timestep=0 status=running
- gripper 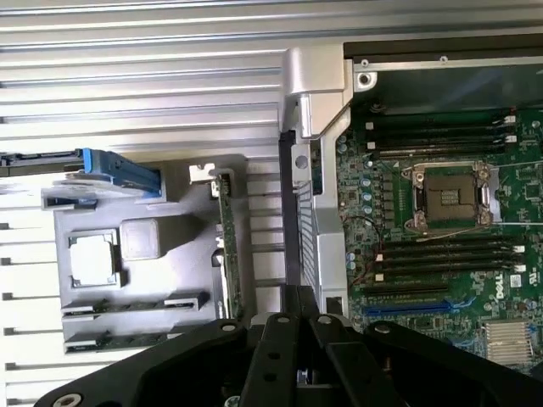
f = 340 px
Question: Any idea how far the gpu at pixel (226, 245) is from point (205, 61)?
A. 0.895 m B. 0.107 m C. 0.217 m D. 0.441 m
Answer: C.

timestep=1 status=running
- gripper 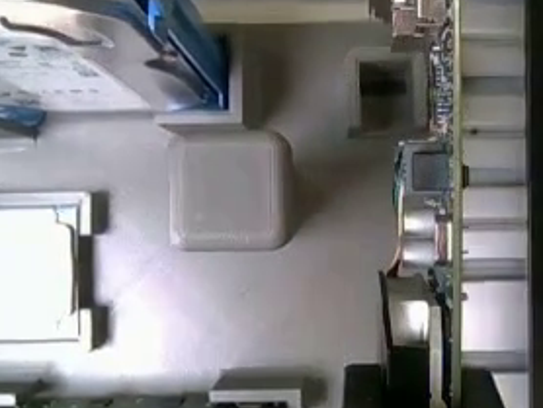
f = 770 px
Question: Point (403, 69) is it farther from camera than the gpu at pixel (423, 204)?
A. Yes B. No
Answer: A.

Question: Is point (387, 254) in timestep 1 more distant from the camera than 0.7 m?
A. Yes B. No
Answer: B.

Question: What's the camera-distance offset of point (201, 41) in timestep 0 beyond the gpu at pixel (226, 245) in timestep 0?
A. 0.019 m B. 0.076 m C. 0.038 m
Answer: B.

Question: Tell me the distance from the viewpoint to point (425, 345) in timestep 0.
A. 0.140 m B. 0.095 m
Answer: B.

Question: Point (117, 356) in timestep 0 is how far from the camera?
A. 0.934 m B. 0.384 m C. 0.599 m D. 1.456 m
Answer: B.

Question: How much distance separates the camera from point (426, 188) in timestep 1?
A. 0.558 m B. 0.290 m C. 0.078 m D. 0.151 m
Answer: D.

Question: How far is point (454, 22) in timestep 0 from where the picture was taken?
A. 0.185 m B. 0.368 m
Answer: B.

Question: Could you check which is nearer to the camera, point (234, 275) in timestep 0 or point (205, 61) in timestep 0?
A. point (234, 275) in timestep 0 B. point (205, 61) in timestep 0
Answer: A.

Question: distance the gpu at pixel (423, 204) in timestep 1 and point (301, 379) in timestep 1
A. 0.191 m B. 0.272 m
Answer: A.

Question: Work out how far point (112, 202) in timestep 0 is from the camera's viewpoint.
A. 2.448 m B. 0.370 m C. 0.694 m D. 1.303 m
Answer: B.

